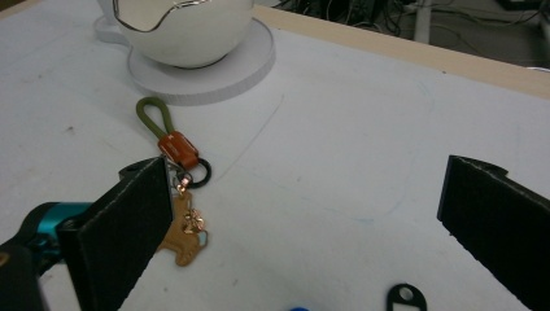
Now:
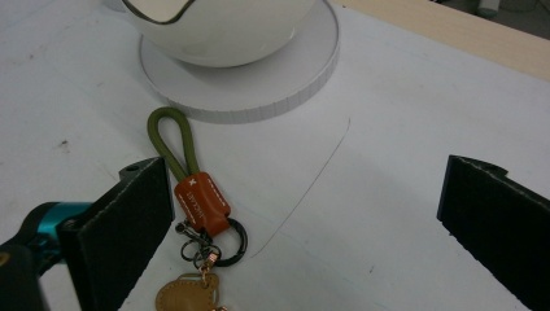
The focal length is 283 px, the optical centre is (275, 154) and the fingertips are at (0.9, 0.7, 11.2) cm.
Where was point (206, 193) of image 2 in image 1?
[181, 143]
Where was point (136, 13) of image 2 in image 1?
[127, 27]
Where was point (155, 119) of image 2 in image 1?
[141, 105]
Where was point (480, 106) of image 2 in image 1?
[373, 81]
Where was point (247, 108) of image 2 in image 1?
[208, 91]
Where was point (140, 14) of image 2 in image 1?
[130, 27]
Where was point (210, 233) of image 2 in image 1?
[184, 166]
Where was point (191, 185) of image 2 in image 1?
[169, 138]
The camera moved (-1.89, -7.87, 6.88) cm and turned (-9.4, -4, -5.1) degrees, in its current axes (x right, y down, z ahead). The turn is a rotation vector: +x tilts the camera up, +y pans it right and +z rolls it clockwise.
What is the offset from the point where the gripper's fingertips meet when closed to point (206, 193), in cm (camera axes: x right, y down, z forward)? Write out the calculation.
Match in image 1: (181, 143)
Lens distortion: small
With the camera's turn undone = (181, 143) rotated by (9.4, 4, 5.1) degrees = (204, 89)
Shift in y = 89 - 193 = -104 px
Pixels from centre = 89 - 154 = -65 px
Depth = (focal length · move down - pixels from centre · move ahead) / shift = (283 · (-7.87) - (-65) · 6.88) / (-104) = (-2227.21 - (-447.2)) / (-104) = -1780.01 / (-104) = 17.1 cm
Right of the camera = (x - centre x) · depth / focal length = (206 - 275) · 17.1 / 283 = -4.2 cm
Down from the camera = (y - centre y) · depth / focal length = (193 - 154) · 17.1 / 283 = 2.4 cm
From the fingertips = (right, down, depth) - fingertips = (-4.2, 2.4, 17.1) - (0.9, 0.7, 11.2) = (-5.1, 1.7, 5.9) cm
Between the fingers? no
